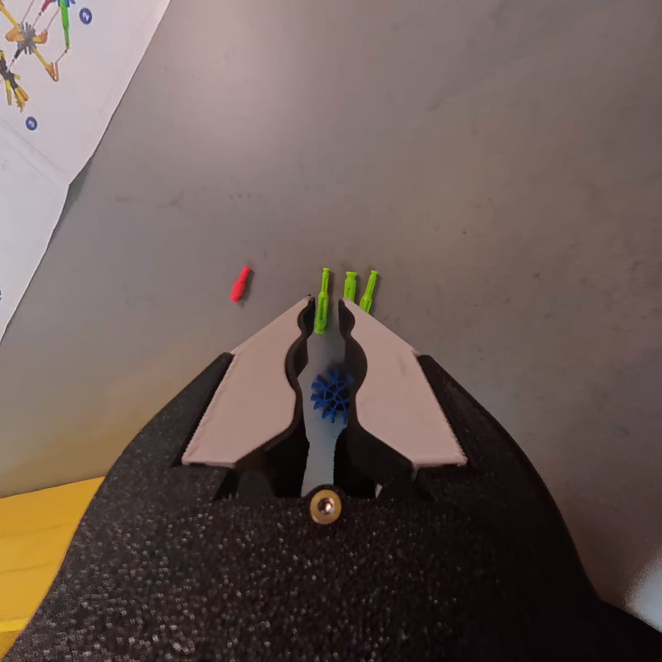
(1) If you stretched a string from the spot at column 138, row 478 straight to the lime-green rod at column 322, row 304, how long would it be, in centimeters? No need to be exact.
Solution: Approximately 12cm.
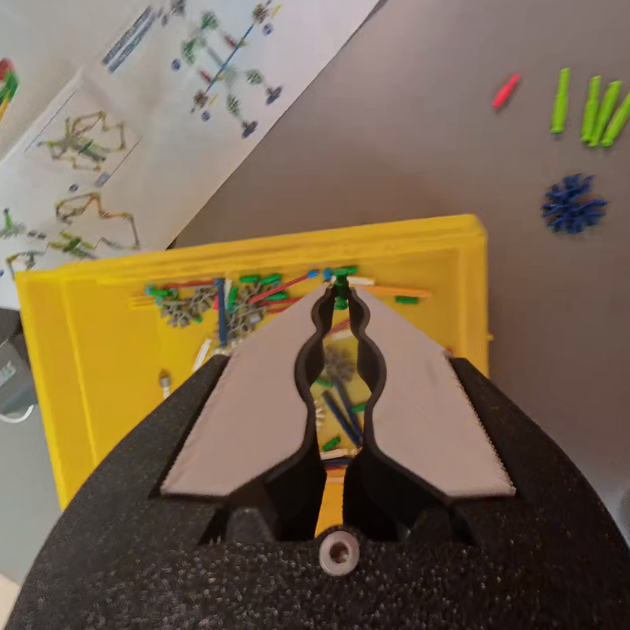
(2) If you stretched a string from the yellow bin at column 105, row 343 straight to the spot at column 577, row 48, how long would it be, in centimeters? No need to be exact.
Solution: Approximately 39cm.
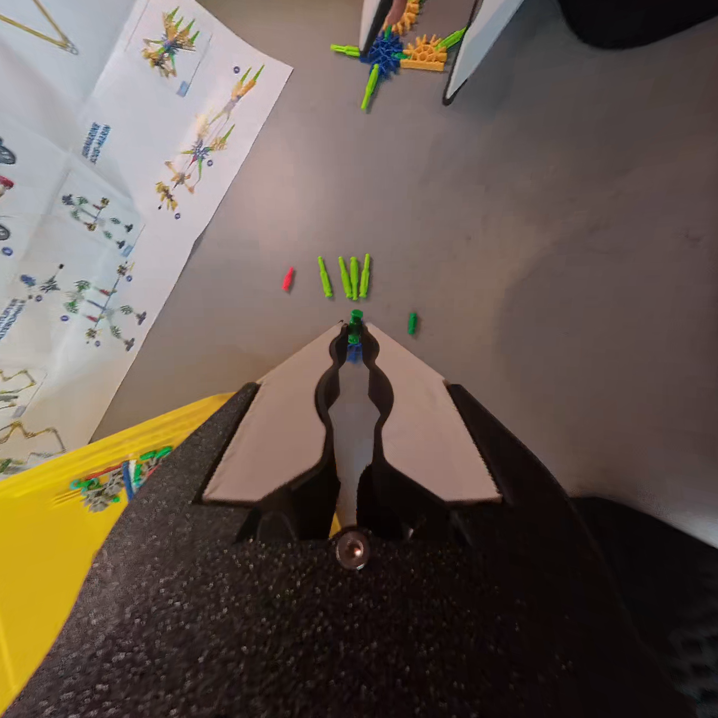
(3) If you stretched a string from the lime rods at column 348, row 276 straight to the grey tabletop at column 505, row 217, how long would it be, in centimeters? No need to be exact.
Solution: Approximately 14cm.
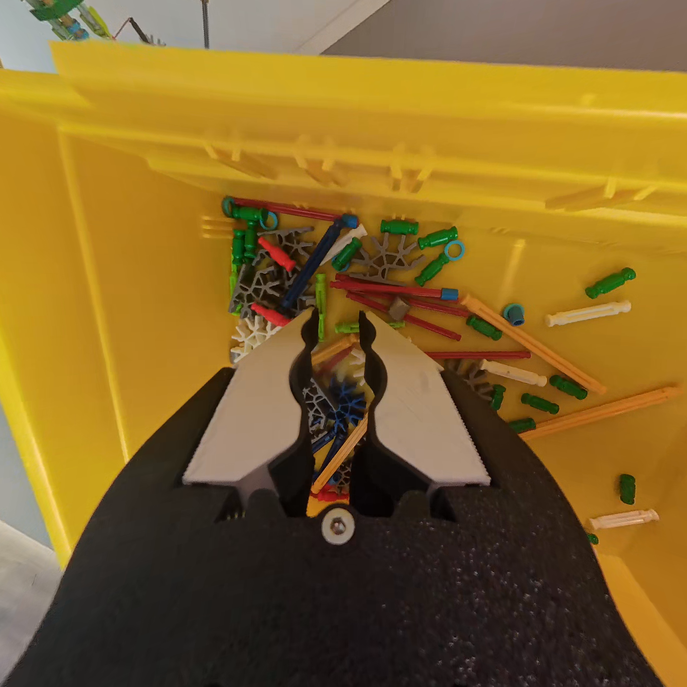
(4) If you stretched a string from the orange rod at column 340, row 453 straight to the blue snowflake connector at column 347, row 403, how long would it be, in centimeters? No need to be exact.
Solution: Approximately 4cm.
